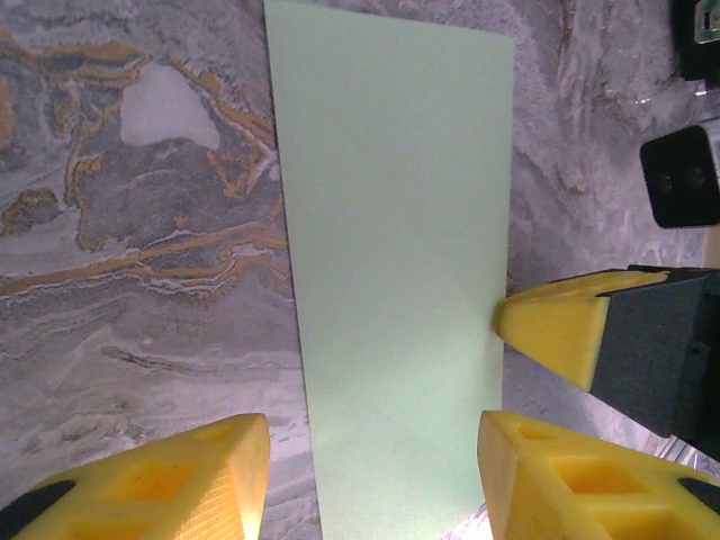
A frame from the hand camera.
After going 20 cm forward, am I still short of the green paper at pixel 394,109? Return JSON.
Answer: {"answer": false}
